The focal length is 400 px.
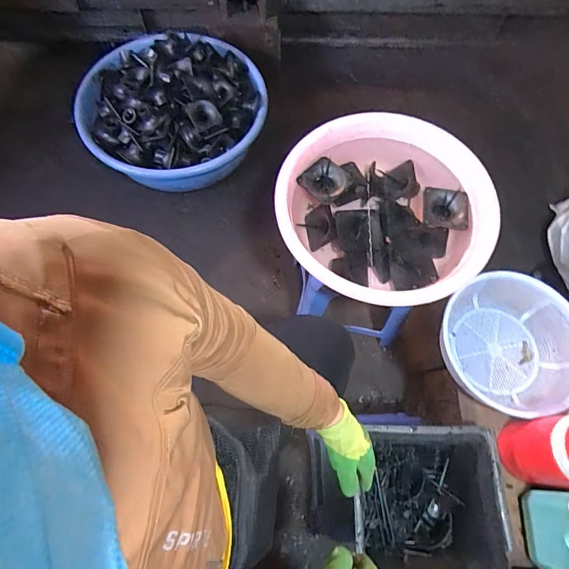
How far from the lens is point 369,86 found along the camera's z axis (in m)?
1.822

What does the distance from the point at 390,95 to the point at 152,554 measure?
199.2cm

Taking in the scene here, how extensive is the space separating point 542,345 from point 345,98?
148.8 cm

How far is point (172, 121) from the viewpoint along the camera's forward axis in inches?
50.95

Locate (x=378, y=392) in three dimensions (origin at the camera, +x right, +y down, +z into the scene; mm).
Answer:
(288, 328, 1214)

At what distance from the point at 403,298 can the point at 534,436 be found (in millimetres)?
309

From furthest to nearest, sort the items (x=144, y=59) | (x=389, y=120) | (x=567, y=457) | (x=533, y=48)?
(x=533, y=48), (x=144, y=59), (x=389, y=120), (x=567, y=457)

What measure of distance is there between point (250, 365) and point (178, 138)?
108.7 centimetres

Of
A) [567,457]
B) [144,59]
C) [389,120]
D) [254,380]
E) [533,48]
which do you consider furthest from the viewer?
[533,48]

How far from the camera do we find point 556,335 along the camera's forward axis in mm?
788

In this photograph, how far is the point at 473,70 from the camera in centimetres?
170.1

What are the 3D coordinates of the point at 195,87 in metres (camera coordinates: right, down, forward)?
(-0.294, -0.652, 1.318)

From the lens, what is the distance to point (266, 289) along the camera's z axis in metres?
1.400

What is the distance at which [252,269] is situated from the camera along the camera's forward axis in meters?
1.410

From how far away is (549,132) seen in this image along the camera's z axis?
5.572ft

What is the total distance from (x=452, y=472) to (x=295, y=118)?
1627mm

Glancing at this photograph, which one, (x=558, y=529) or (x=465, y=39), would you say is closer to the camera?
(x=558, y=529)

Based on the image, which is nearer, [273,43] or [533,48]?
[273,43]

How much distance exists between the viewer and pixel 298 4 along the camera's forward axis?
162.3 centimetres

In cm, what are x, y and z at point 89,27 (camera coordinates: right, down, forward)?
(-87.2, -115.1, 178.2)

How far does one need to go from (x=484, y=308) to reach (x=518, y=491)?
13.50 inches

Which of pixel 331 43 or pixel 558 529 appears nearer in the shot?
pixel 558 529

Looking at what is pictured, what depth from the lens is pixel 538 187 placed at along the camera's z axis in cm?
182.8
